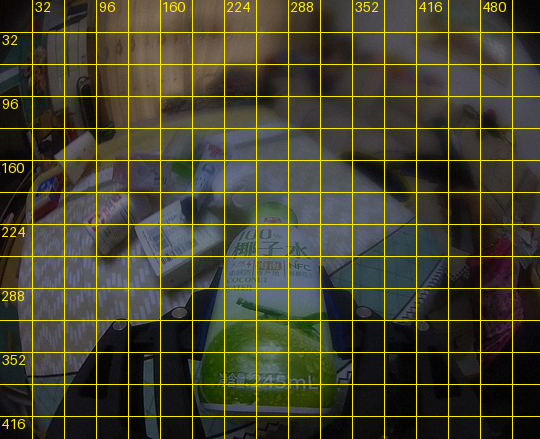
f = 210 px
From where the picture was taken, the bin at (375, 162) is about 21 in away.
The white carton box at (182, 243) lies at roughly 7 in from the camera.
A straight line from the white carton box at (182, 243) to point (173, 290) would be 2 in long.
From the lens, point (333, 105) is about 67 in away.
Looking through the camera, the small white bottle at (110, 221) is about 7 in away.
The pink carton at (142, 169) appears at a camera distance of 7 in.
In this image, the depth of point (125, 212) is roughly 8 in.
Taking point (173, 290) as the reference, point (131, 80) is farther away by 61 in.
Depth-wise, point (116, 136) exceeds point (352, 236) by 57 in.
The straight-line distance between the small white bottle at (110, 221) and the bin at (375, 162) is 25 in.
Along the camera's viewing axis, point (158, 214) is 8 in out.
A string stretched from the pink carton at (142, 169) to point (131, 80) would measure 112 in.
